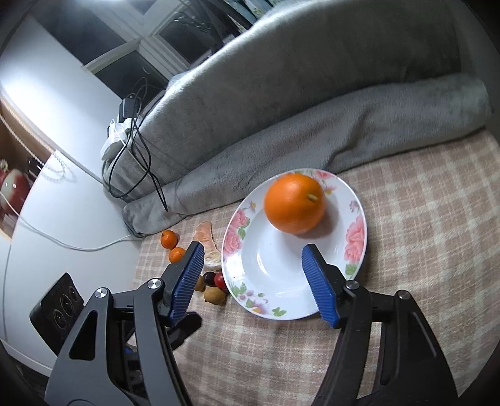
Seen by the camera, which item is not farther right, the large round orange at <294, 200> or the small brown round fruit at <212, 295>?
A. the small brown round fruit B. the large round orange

A.

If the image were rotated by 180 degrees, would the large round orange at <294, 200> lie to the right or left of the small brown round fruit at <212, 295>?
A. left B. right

A.

